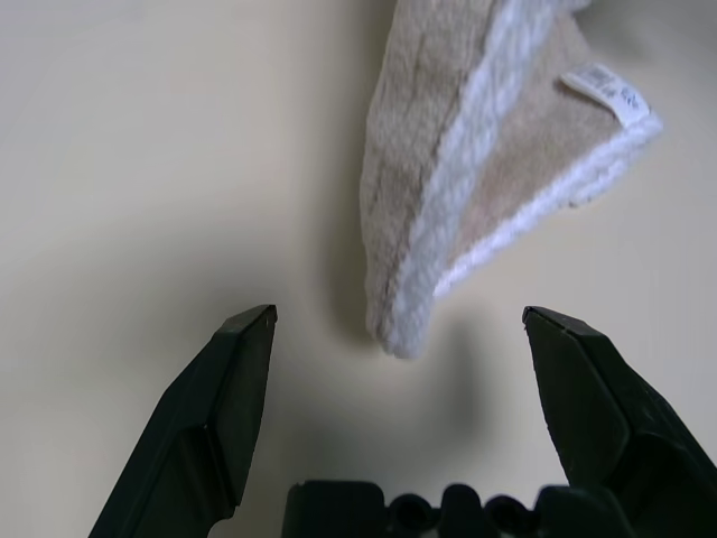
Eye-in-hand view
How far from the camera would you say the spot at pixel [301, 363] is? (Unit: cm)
14.2 cm

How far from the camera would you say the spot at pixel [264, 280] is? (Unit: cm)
15.1 cm

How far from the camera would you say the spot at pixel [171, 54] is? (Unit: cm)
18.9 cm

